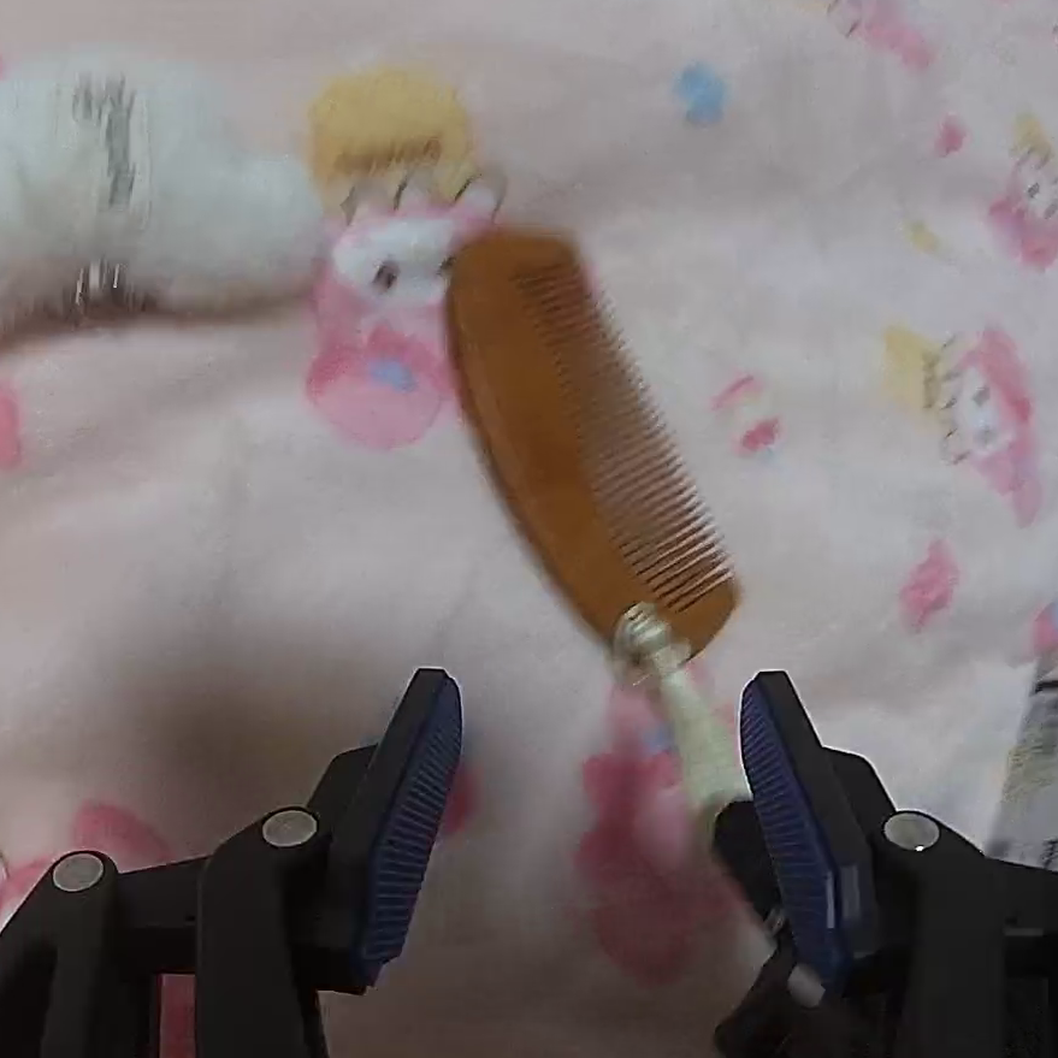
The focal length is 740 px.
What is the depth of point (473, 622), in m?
0.16
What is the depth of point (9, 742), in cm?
10.2
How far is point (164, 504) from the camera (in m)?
0.13
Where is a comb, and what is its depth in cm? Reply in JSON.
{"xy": [586, 449], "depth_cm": 18.6}
